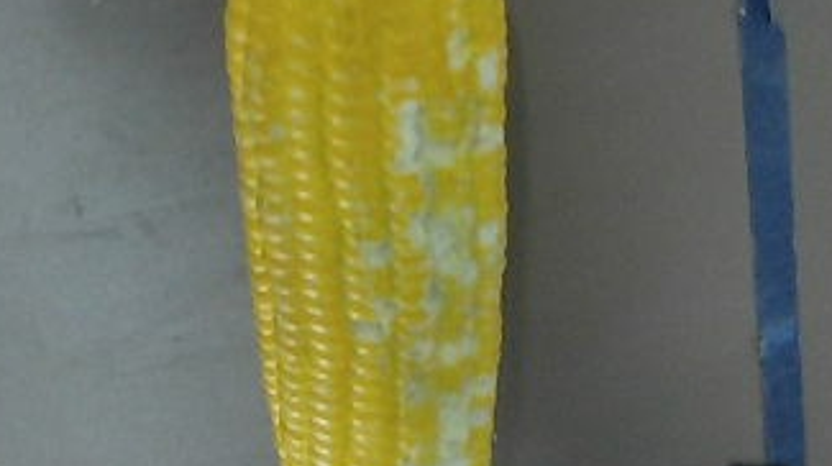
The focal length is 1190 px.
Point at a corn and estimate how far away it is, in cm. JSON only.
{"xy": [367, 24], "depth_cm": 19.8}
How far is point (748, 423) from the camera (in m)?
0.287
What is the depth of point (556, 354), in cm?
27.5
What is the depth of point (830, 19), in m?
0.249
